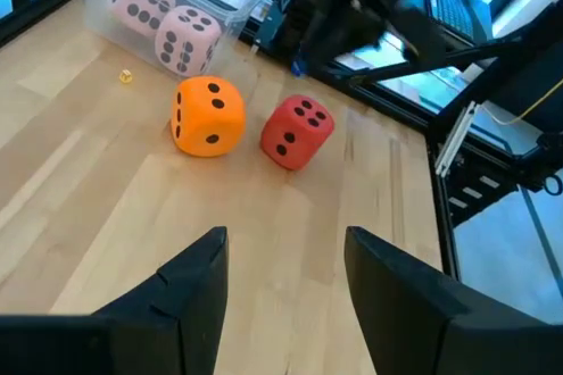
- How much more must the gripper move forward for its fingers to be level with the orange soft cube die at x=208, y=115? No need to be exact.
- approximately 35 centimeters
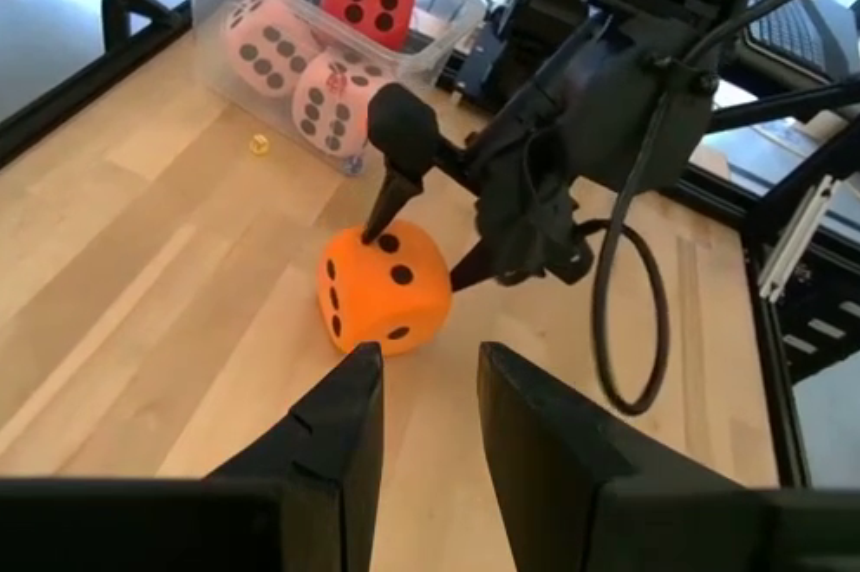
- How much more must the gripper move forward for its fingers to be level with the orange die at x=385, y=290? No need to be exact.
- approximately 26 centimeters
